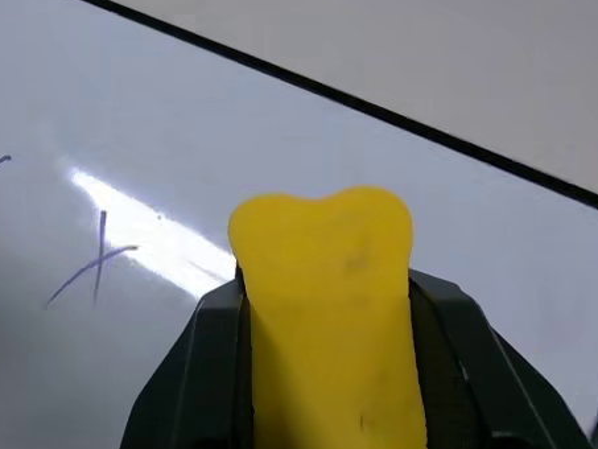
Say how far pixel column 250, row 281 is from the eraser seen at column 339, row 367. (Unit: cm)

Roughly 2.1 cm.

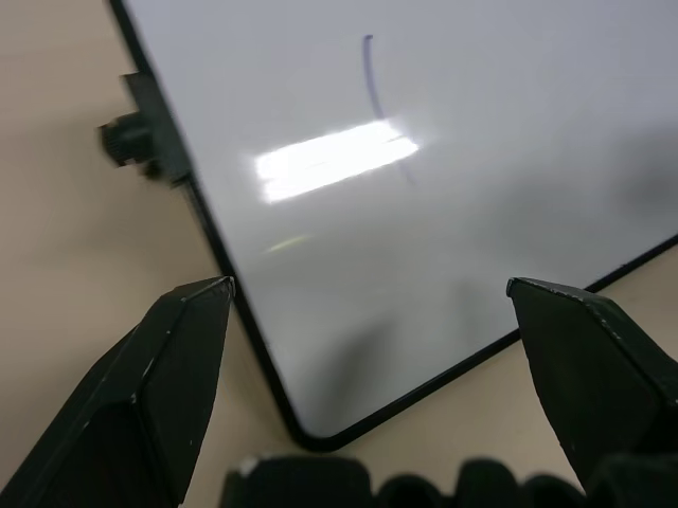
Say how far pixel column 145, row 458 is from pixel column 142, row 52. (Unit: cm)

Roughly 10.5 cm.

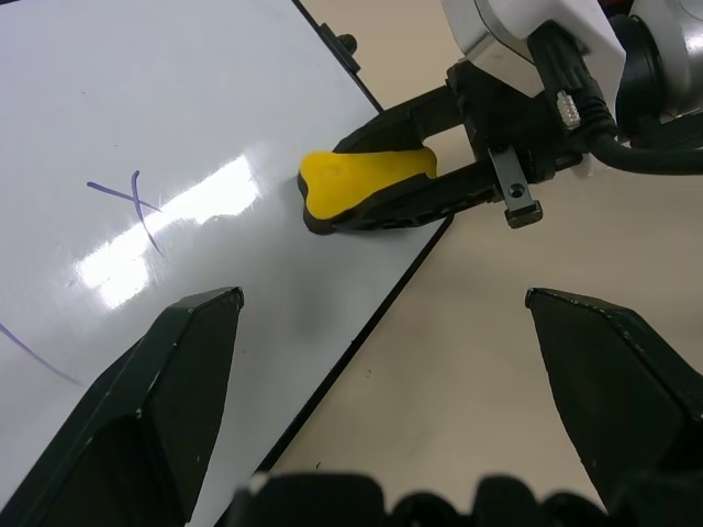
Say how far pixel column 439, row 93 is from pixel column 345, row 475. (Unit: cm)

Roughly 17.8 cm.

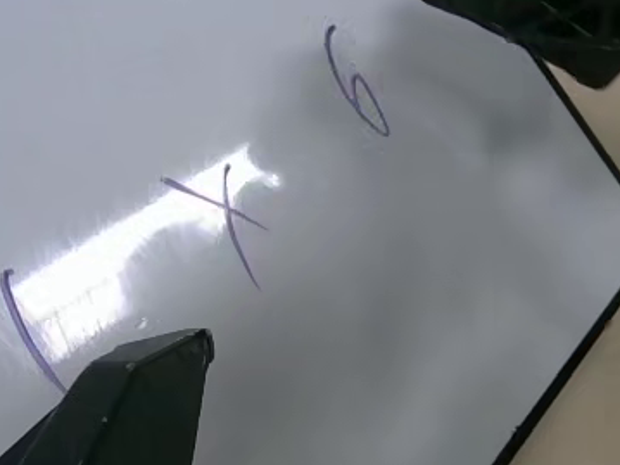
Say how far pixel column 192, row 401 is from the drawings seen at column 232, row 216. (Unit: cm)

Roughly 9.3 cm.

